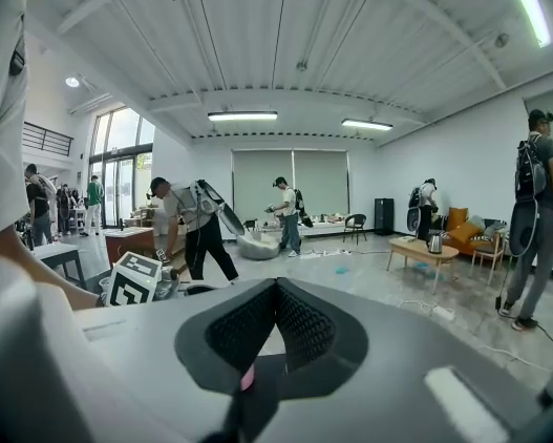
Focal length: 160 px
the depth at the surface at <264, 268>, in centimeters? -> Estimated at 267.7 cm.
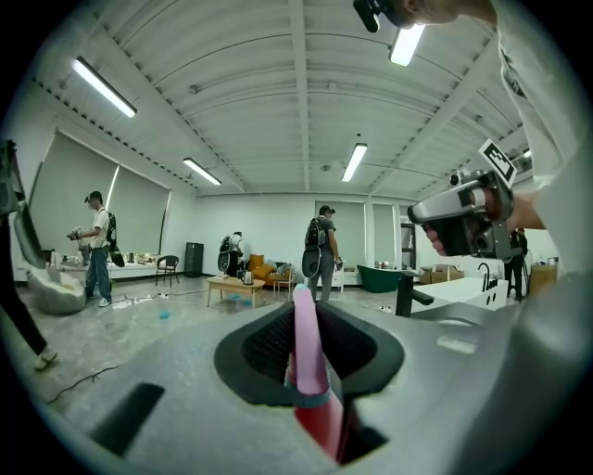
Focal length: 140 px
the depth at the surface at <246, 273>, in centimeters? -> Estimated at 205.4 cm.
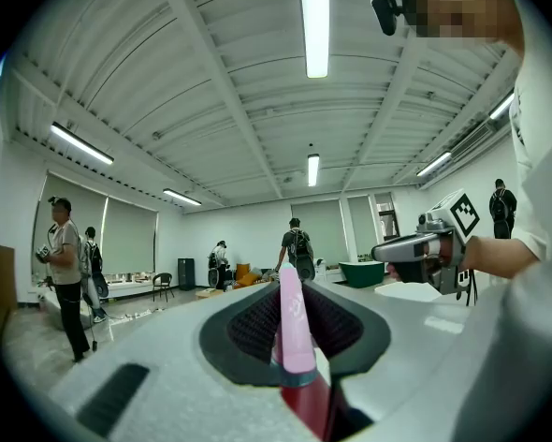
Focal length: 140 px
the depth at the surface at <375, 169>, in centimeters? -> Estimated at 311.2 cm.
